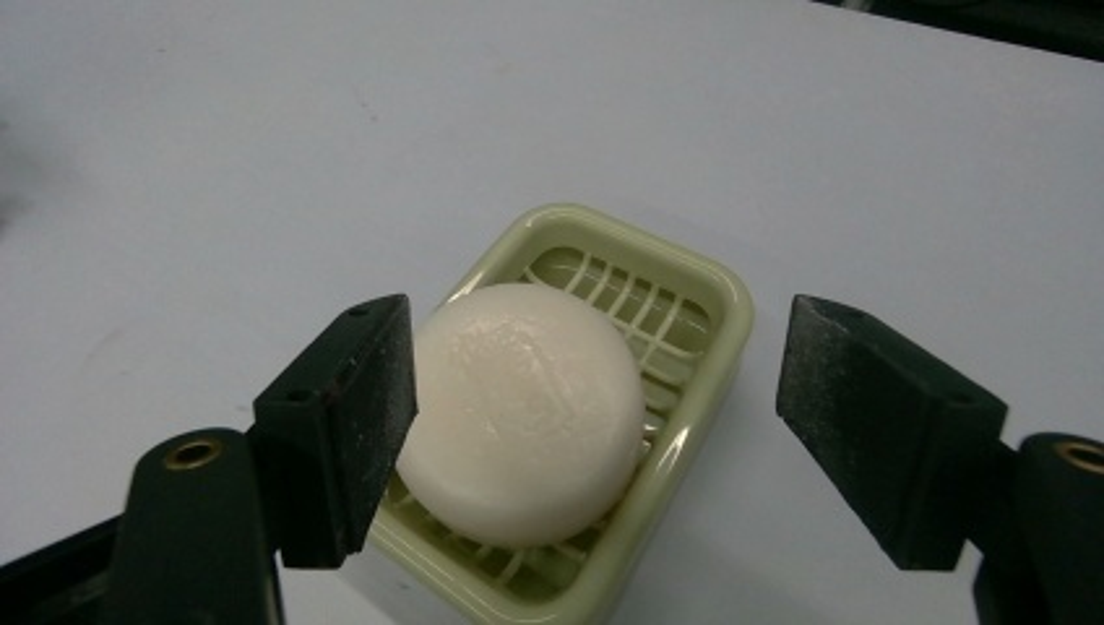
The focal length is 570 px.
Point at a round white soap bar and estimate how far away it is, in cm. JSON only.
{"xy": [522, 412], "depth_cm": 13.2}
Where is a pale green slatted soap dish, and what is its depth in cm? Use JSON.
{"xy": [709, 324], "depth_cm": 17.9}
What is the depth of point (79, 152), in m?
0.285
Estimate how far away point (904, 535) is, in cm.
7.3
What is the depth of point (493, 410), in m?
0.133
